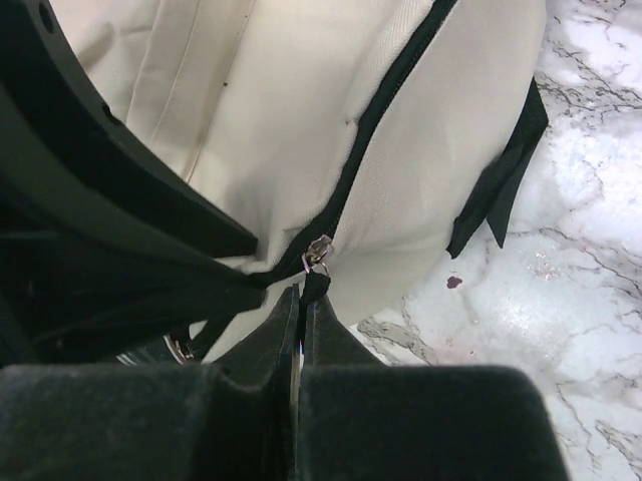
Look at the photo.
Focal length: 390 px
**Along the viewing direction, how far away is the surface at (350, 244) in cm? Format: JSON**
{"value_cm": 14.2}

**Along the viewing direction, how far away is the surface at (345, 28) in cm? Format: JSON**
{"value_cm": 21.1}

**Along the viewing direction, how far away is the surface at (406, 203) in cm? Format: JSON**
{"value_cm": 15.2}

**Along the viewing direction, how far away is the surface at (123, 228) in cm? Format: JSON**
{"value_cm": 11.2}

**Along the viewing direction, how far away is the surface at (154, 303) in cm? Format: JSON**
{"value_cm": 13.8}

